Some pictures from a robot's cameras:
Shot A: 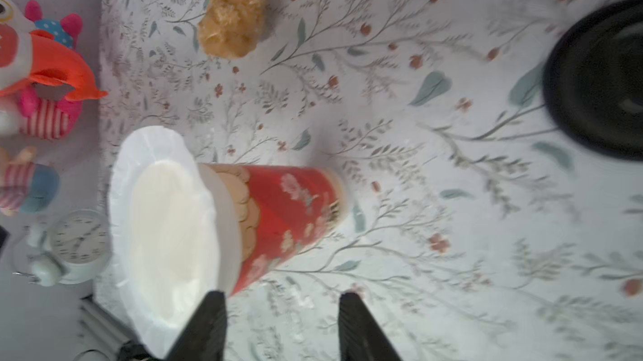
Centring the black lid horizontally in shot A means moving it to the left.
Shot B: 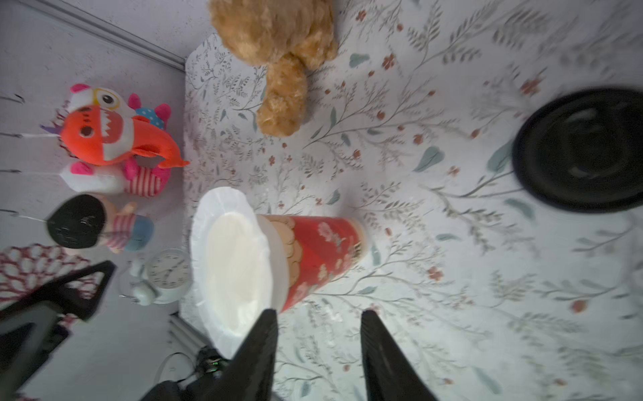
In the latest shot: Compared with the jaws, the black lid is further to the right in the image.
